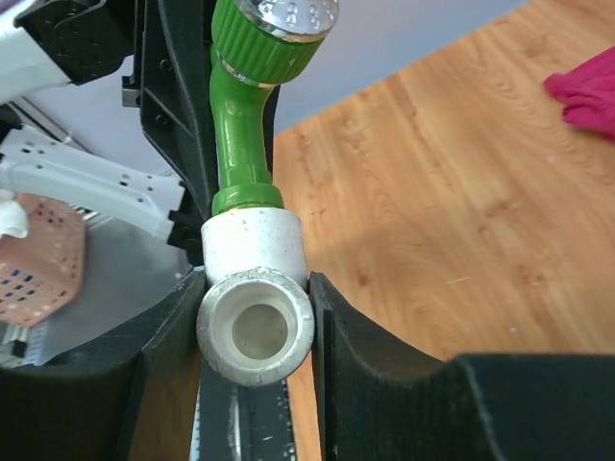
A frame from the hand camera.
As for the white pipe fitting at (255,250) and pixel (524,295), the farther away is pixel (524,295).
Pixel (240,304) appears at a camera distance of 0.126 m.
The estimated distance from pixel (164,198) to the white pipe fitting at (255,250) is 0.361 m.
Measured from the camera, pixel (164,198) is 0.461 m away.
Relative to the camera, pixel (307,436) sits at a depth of 0.422 m.
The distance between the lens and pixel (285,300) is 0.126 m.
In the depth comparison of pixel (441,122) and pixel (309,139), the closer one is pixel (441,122).
